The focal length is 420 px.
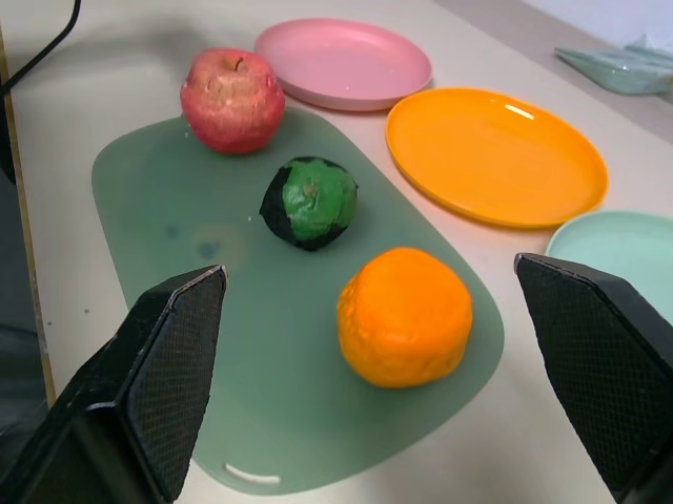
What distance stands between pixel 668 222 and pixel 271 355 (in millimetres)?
316

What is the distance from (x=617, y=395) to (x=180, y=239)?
0.882 ft

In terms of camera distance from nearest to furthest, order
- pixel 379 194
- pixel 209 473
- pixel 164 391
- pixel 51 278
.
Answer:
pixel 164 391, pixel 209 473, pixel 51 278, pixel 379 194

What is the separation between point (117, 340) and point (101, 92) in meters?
0.41

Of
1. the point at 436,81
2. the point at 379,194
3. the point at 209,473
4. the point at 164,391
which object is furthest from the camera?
the point at 436,81

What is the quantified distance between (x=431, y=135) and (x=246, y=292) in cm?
24.5

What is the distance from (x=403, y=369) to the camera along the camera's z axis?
7.66 inches

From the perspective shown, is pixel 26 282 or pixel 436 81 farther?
pixel 436 81

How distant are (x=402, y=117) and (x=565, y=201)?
168 millimetres

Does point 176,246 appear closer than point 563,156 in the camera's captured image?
Yes

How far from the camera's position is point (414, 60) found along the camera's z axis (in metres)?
0.49

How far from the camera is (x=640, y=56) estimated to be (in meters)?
0.55

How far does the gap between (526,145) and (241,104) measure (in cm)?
27.7

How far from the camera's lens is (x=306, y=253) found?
0.954 feet

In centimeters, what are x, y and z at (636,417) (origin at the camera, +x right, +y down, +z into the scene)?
(4.7, 2.6, 6.3)

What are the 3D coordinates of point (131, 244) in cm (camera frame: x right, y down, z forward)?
(-13.5, -0.5, 28.0)

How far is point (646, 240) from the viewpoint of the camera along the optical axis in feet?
1.05

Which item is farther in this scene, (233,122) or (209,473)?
(233,122)

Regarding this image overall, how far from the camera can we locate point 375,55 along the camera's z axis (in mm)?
500

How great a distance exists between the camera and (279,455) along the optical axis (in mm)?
204

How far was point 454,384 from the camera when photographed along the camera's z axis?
0.773 feet

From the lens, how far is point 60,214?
292mm

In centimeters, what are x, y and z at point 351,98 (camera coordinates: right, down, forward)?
(2.0, -14.7, 39.7)
